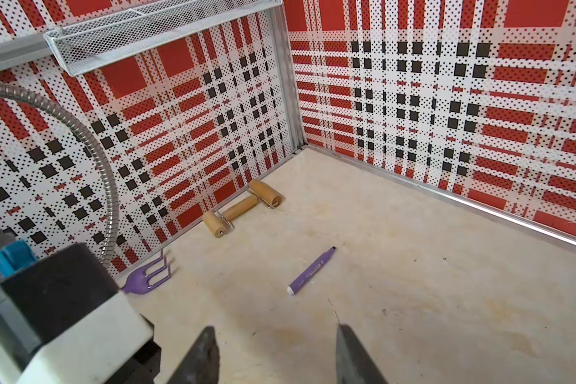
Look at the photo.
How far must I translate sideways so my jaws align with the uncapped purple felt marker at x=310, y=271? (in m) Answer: Just about 0.057 m to the right.
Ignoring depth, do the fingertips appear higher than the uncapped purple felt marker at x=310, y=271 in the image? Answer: No.
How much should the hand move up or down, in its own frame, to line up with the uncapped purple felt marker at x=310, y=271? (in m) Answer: Go 0.275 m down.
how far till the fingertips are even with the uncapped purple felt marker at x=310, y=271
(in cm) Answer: Roughly 33.6 cm.
